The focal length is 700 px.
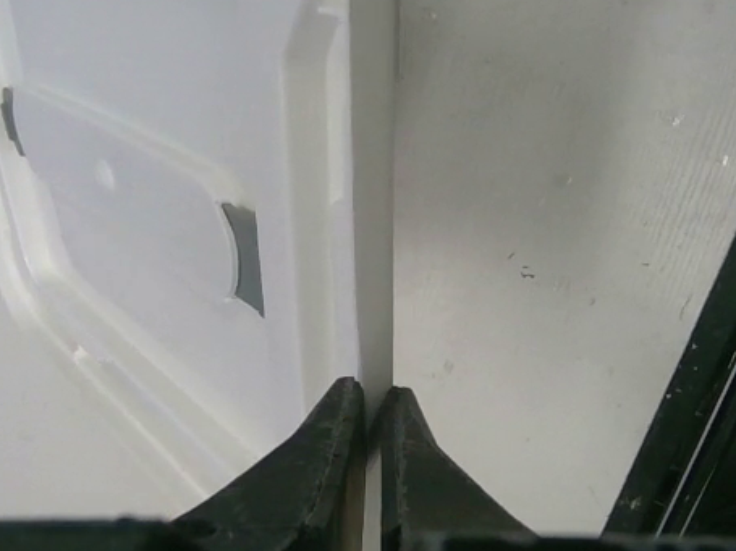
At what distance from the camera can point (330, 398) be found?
0.418 feet

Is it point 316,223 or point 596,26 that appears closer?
point 316,223

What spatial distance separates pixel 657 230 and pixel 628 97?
8.1 cm

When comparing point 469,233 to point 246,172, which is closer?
point 246,172

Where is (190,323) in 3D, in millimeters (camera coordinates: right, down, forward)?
(-56, 16, 223)

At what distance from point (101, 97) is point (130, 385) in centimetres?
10.1

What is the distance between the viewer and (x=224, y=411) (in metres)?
0.221

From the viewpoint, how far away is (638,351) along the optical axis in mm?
439

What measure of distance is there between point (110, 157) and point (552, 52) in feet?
0.929

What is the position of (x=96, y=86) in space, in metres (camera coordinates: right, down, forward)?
(-0.085, -0.059, 0.227)

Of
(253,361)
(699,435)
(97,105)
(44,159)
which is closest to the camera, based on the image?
(253,361)

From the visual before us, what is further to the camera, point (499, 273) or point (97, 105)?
point (499, 273)

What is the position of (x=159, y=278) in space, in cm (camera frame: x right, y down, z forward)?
(-6.7, 0.1, 23.0)

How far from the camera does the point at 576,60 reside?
1.352ft

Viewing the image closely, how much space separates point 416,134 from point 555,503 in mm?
270

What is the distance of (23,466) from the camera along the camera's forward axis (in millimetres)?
596

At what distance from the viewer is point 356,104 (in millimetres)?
134

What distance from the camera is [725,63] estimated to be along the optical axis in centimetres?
39.1

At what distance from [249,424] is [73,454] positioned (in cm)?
43.5

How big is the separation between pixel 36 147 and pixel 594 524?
1.354ft

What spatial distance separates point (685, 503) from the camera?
0.454 m

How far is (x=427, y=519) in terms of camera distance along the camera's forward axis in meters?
0.077

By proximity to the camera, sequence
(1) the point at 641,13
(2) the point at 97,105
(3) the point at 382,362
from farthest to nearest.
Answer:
(1) the point at 641,13, (2) the point at 97,105, (3) the point at 382,362
